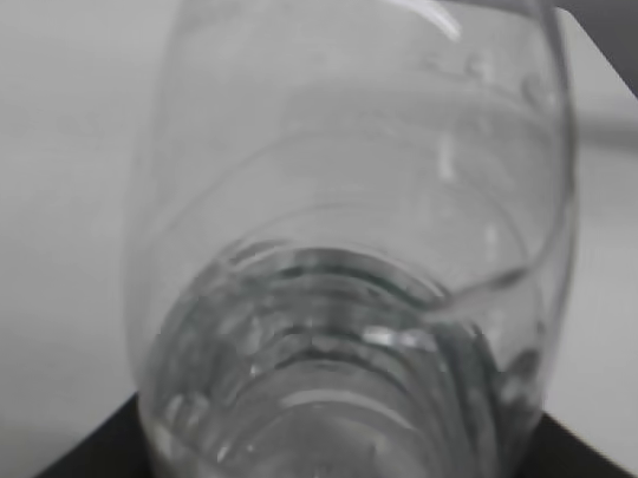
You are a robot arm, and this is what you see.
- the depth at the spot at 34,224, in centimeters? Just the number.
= 23.6
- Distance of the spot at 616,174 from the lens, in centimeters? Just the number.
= 31.7
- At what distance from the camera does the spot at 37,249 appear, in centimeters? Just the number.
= 22.5
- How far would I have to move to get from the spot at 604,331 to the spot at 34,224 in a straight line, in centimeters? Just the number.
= 22.5
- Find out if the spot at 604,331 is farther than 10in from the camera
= no
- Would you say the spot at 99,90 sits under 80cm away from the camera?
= yes
